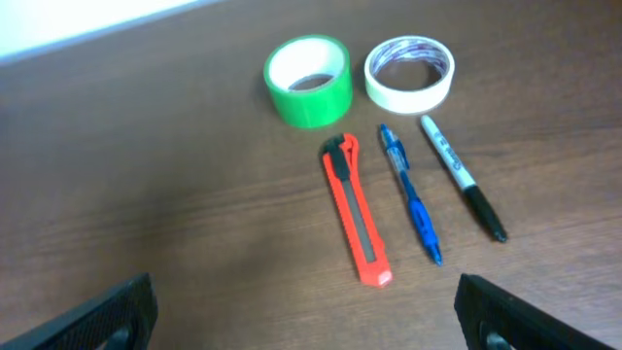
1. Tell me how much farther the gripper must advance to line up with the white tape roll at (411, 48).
About 31.2 cm, forward only.
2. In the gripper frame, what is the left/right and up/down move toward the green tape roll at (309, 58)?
To line the gripper up with the green tape roll at (309, 58) in its own frame, it should move 0.1 cm to the left and 4.2 cm up.
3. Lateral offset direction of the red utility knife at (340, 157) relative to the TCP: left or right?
right
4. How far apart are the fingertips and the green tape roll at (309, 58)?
Around 31.3 cm to the green tape roll at (309, 58).
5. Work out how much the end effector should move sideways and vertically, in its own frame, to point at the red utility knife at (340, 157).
The alignment correction needed for the red utility knife at (340, 157) in the gripper's own frame is 3.0 cm to the right and 4.0 cm down.
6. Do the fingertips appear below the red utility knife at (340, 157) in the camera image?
Yes.
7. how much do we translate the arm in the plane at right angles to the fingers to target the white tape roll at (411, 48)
Needs 11.5 cm to the right and 5.3 cm up to point at the white tape roll at (411, 48).
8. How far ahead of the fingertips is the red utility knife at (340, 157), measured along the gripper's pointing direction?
About 21.0 cm.
